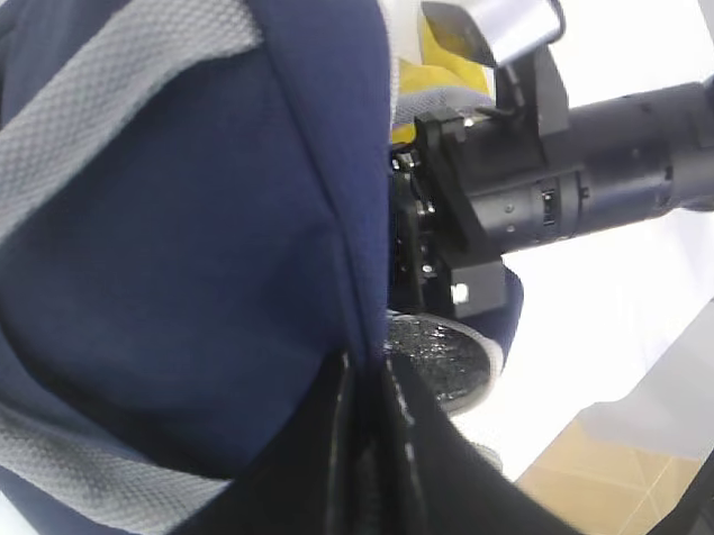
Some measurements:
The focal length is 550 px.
A string stretched from the point at x=541, y=447 to the point at x=540, y=382 would measure 5.3 cm.
Ranking the point at x=336, y=458 and the point at x=574, y=304 by depth, the farther comes out as the point at x=574, y=304.
Of the point at x=540, y=382 and the point at x=641, y=254, the camera is farther from the point at x=641, y=254.
Seen from the camera, the point at x=475, y=479 lies at a depth of 7.3 cm.
From the camera's viewpoint, the farther of the point at x=381, y=415 and the point at x=541, y=447 is the point at x=541, y=447.
